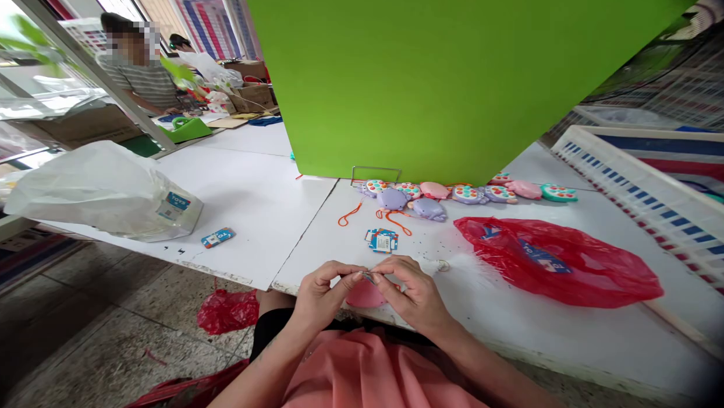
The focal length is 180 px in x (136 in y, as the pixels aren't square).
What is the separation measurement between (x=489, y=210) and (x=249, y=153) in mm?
946

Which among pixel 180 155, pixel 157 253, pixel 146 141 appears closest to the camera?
pixel 157 253

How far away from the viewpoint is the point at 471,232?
0.490 metres

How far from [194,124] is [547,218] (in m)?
1.437

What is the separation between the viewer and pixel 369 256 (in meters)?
0.405

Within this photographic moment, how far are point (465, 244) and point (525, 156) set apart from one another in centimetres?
67.0

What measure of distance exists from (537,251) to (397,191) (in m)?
0.347

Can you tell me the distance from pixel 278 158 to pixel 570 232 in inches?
35.32

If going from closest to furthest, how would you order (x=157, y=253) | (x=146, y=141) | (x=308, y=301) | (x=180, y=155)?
(x=308, y=301)
(x=157, y=253)
(x=180, y=155)
(x=146, y=141)

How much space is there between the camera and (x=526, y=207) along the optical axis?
0.582 meters

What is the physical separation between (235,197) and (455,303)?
659 mm

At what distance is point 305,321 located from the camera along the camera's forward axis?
211 millimetres

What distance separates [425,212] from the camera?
495 mm

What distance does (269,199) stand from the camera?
0.541m

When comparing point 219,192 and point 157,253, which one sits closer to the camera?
point 157,253

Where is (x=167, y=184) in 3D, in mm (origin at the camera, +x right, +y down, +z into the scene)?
(-495, -66, 395)

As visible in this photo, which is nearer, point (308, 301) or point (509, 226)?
point (308, 301)

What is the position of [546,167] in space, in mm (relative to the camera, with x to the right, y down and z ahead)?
(668, -182, 761)

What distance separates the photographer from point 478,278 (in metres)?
0.401

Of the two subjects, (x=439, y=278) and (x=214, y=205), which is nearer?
(x=439, y=278)

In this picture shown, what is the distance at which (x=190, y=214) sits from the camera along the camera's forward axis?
0.430 m

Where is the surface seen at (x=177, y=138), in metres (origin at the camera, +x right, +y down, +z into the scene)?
(-0.884, -0.418, 0.746)

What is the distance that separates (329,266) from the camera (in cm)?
25.0
